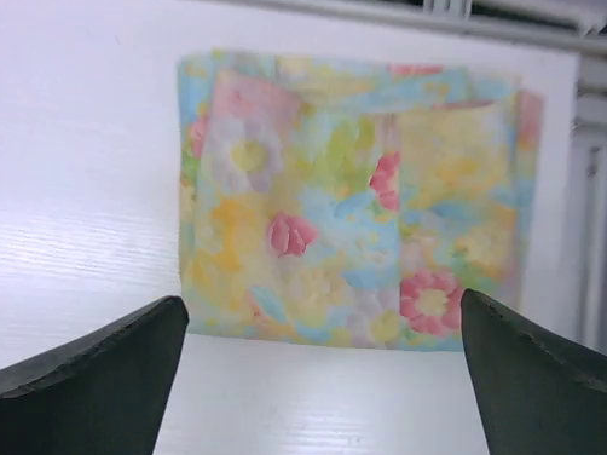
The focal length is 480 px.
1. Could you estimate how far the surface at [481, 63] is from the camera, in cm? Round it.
35 centimeters
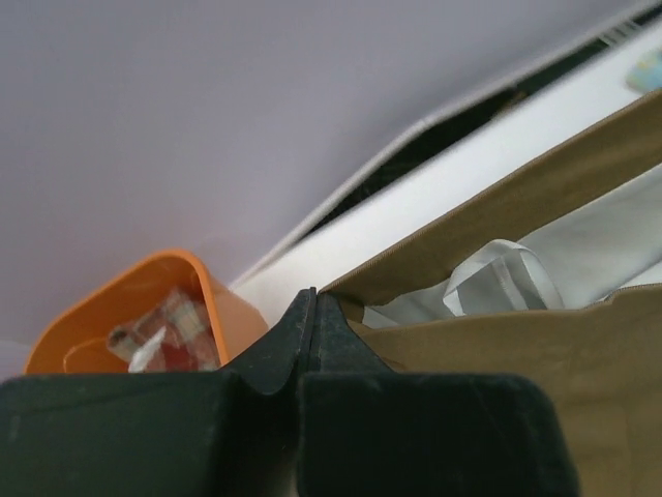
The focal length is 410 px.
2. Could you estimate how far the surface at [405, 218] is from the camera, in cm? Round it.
55 centimeters
